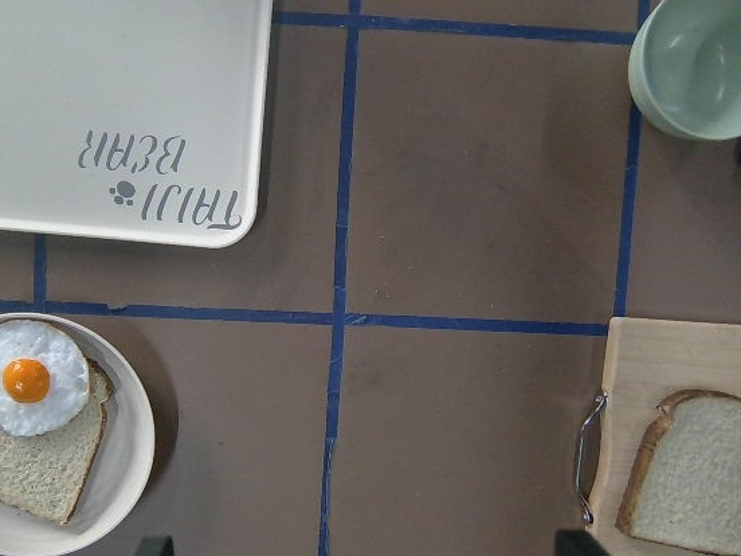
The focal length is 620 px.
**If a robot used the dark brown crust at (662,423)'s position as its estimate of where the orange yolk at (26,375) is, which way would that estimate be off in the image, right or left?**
Right.

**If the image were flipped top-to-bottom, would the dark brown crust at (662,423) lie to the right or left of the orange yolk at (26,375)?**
Right.

